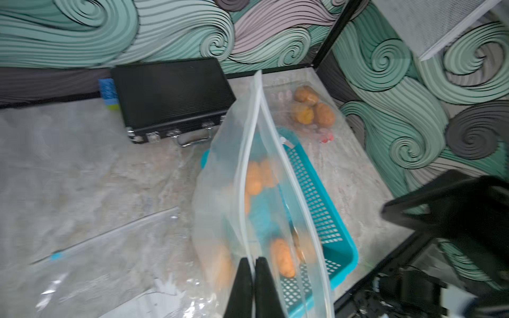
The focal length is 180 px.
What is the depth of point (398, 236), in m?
0.581
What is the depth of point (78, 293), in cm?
34.3
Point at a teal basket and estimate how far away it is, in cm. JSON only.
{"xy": [340, 250], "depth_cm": 42.8}
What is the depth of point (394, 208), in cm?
17.0
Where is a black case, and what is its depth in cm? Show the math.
Position in the image: (175, 97)
Edges: (120, 105), (232, 93)
Span in the image = sqrt((232 - 120)^2 + (105 - 93)^2) = 113 px
Actual span: about 29.2 cm
Distance from the camera = focal length * actual span / span in the image = 180 * 29.2 / 113 = 46.5 cm
